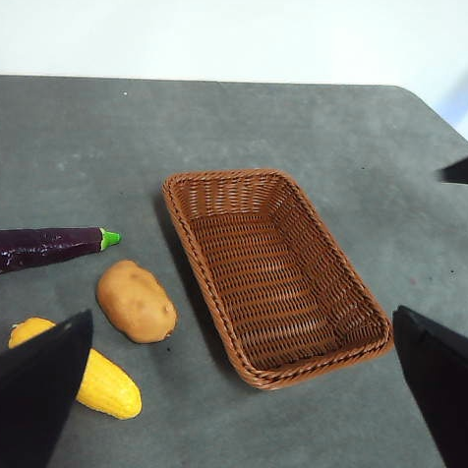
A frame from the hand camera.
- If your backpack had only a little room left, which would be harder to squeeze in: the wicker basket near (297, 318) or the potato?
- The wicker basket
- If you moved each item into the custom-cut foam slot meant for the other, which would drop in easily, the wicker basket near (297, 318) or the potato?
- The potato
